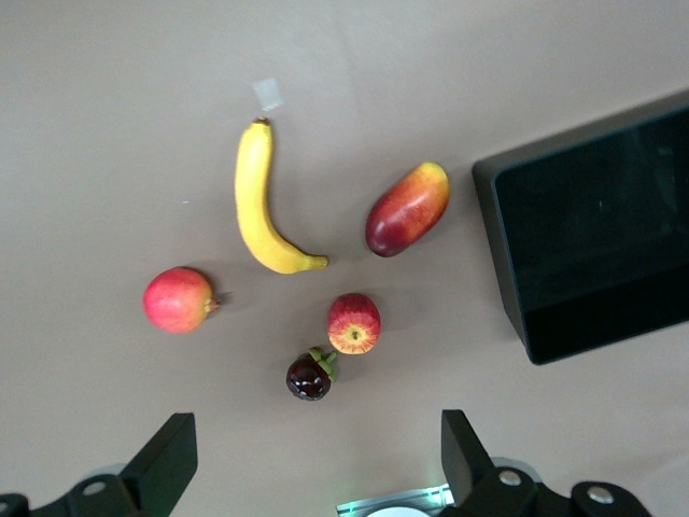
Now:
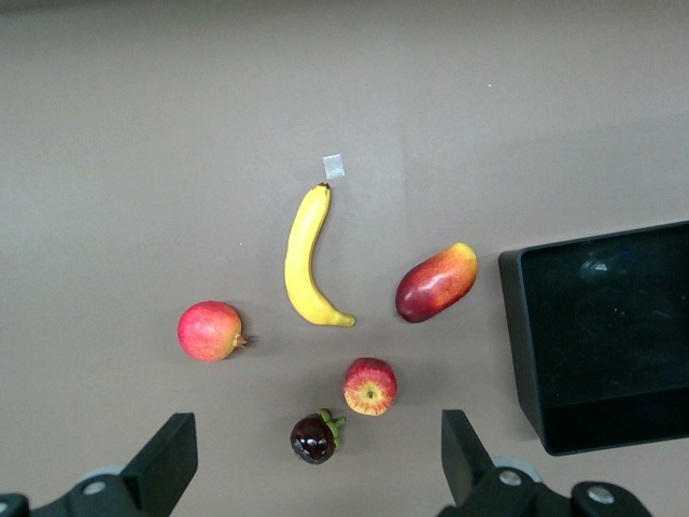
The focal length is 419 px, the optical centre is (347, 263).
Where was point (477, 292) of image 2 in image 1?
[452, 209]
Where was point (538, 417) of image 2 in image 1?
[522, 328]
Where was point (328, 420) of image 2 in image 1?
[320, 359]
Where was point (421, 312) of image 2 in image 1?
[394, 247]
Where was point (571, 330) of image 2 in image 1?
[553, 231]
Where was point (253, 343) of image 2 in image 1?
[227, 299]
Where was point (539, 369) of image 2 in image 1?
[523, 275]
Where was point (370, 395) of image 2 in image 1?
[355, 336]
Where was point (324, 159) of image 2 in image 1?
[255, 86]
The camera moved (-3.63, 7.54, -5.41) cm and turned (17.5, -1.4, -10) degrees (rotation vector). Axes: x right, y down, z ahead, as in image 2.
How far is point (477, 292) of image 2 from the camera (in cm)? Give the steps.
Same point in image 1: (452, 209)
Lens distortion: small
Without the rotation = (452, 209) rotated by (-17.5, 1.4, 10) degrees = (461, 358)
Parallax in y = 358 − 292 = 66 px
Pixels from centre = 358 − 263 = 95 px
Depth = (focal length × move down − pixels from centre × move ahead) / parallax = (419 × 7.54 − 95 × (-5.41)) / 66 = (3159.26 − (-513.95)) / 66 = 3673.21 / 66 = 55.7 cm
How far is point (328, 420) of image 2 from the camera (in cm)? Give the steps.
Same point in image 1: (320, 359)
Lens distortion: small
Without the rotation = (320, 359) rotated by (-17.5, 1.4, 10) degrees = (297, 501)
Parallax in y = 501 − 420 = 81 px
Pixels from centre = 501 − 263 = 238 px
Depth = (focal length × move down − pixels from centre × move ahead) / parallax = (419 × 7.54 − 238 × (-5.41)) / 81 = (3159.26 − (-1287.58)) / 81 = 4446.84 / 81 = 54.9 cm
